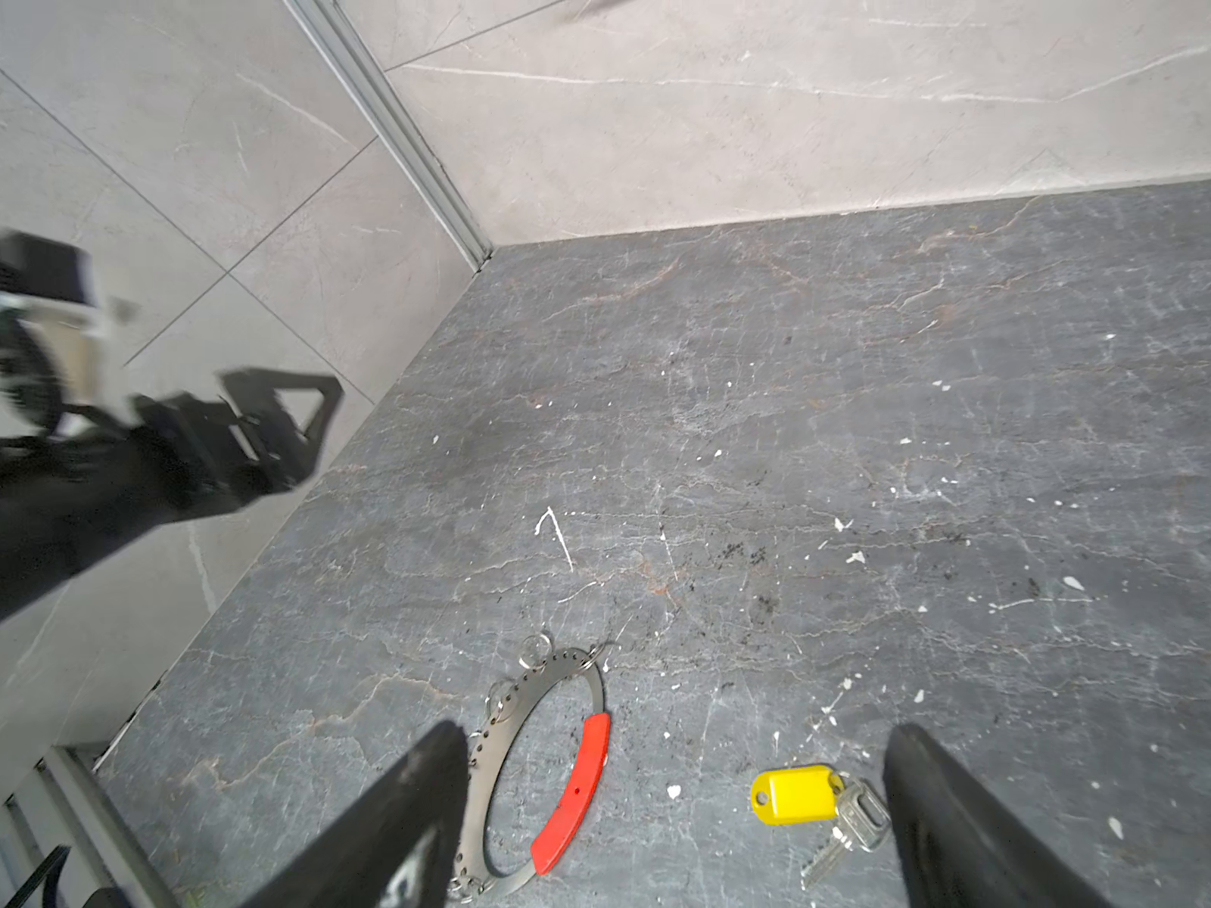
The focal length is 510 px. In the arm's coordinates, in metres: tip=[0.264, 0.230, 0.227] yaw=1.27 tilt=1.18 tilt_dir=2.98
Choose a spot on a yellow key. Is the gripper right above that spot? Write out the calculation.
Yellow key: pixel (793, 796)
Going straight down, the gripper lands at: (820, 843)
Gap right in the image ≈ -0.010 m
Gap up in the image ≈ 0.019 m
Image right, in the arm's axes = (cos(yaw), sin(yaw)) = (cos(1.27), sin(1.27)) = (0.296, 0.955)
Image up, in the arm's axes = (-sin(yaw), cos(yaw)) = (-0.955, 0.296)
Move = gap right * image right + gap up * image up = -0.010 * (0.296, 0.955) + 0.019 * (-0.955, 0.296) = (-0.021, -0.004) m
Goal = tip + move = (0.264, 0.230) + (-0.021, -0.004) = (0.243, 0.226) m
Distance to move = sqrt((-0.021)^2 + (-0.004)^2) = 0.021 m
Lined up (within 0.02 m)? 0.021 >= 0.02, so no
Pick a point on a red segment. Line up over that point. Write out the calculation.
Red segment: pixel (551, 843)
Going straight down, the gripper lands at: (820, 843)
Gap right in the image ≈ -0.154 m
Gap up in the image ≈ 0.006 m
Image right, in the arm's axes = (cos(yaw), sin(yaw)) = (cos(1.27), sin(1.27)) = (0.296, 0.955)
Image up, in the arm's axes = (-sin(yaw), cos(yaw)) = (-0.955, 0.296)
Move = gap right * image right + gap up * image up = -0.154 * (0.296, 0.955) + 0.006 * (-0.955, 0.296) = (-0.051, -0.145) m
Goal = tip + move = (0.264, 0.230) + (-0.051, -0.145) = (0.213, 0.085) m
Distance to move = sqrt((-0.051)^2 + (-0.145)^2) = 0.154 m
Lined up before the move (within 0.02 m)? 0.154 >= 0.02, so no
